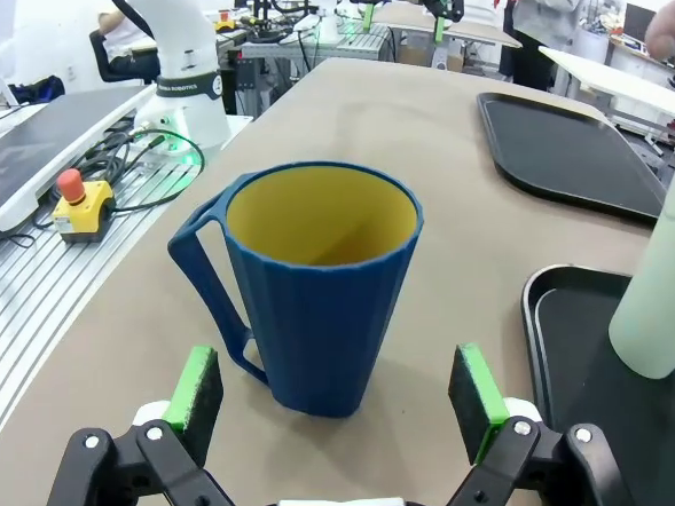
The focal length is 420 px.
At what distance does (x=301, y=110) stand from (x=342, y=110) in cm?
5.7

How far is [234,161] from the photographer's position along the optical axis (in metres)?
0.435

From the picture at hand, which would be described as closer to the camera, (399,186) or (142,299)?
(399,186)

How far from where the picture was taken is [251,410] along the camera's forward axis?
0.705ft

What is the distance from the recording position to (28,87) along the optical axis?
187.0 cm

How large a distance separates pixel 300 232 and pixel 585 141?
558 millimetres

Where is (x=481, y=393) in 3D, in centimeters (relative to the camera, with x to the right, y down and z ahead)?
(4.0, 3.9, 10.6)

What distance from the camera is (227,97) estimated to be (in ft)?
7.502

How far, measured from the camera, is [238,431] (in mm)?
205

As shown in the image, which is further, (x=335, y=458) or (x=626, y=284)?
(x=626, y=284)

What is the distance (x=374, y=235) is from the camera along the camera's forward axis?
0.196m

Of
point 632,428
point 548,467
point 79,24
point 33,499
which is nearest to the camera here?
point 548,467

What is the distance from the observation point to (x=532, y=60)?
170.1 centimetres

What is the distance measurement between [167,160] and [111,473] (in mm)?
715

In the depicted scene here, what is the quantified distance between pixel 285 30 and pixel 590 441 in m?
1.998

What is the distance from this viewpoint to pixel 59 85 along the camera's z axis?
205.2cm

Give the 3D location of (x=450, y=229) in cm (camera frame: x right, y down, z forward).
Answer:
(9.9, -2.1, 35.3)

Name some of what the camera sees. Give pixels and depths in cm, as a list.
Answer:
- emergency stop button [75,204]: 51.0 cm
- mug [315,292]: 13.7 cm
